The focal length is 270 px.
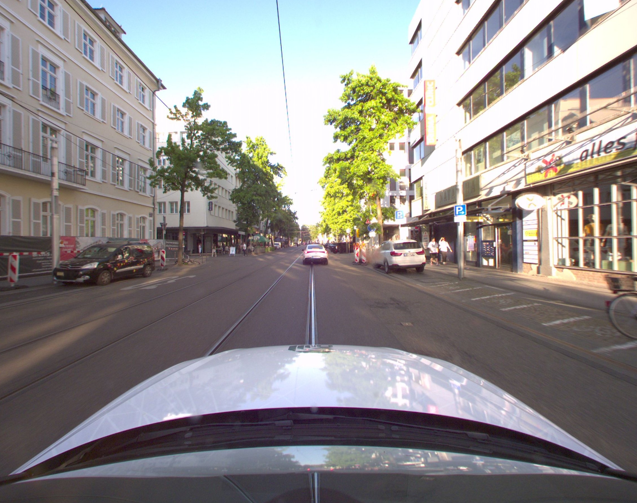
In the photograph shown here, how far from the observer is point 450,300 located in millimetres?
7546

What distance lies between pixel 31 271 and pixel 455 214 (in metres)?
19.2

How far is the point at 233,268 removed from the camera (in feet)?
57.6

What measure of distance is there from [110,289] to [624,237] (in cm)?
1779

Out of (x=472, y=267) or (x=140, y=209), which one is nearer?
(x=472, y=267)

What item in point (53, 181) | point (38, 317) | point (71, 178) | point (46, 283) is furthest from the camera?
point (71, 178)

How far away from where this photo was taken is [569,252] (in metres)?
12.1

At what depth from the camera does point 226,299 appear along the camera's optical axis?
24.3 ft

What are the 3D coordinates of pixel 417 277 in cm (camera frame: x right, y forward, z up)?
(442, 1247, -113)

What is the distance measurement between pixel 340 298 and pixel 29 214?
1624 centimetres

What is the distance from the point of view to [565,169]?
970cm

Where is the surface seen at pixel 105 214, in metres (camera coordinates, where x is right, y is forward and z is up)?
(-14.54, 17.78, 2.52)

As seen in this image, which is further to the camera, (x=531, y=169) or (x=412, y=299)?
(x=531, y=169)

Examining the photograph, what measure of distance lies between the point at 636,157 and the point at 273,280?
38.1ft

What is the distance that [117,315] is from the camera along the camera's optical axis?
5.91 m

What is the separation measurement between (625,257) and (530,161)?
4.52 metres

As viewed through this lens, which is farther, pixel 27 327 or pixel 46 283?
pixel 46 283

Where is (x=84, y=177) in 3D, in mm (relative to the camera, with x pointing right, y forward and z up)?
(-14556, 16088, 4561)

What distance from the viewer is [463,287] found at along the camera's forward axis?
937 centimetres

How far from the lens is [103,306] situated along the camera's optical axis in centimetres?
682

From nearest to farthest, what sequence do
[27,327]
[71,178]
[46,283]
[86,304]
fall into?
[27,327], [86,304], [46,283], [71,178]

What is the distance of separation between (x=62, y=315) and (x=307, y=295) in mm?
5806

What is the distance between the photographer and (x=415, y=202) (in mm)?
23455
